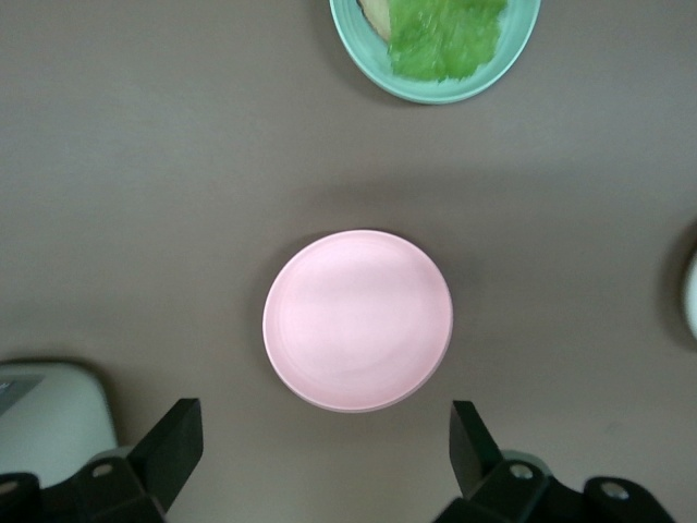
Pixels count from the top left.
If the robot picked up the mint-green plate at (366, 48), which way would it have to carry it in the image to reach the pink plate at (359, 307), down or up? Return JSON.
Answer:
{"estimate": "down"}
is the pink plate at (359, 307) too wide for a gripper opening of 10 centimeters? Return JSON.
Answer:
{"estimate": true}
